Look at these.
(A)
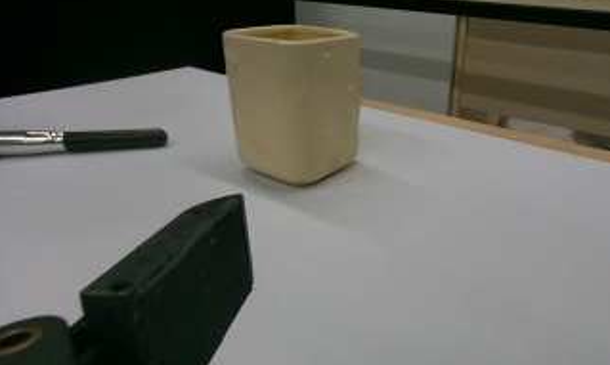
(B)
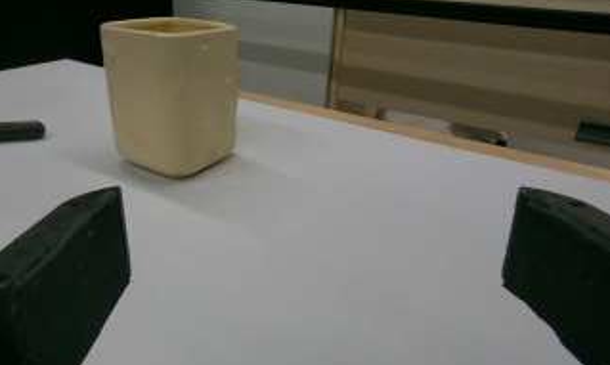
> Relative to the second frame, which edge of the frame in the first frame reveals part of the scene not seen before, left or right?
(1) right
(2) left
(2)
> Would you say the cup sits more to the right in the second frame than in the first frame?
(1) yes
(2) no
(2)
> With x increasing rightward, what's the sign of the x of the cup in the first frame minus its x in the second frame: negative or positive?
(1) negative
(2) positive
(2)
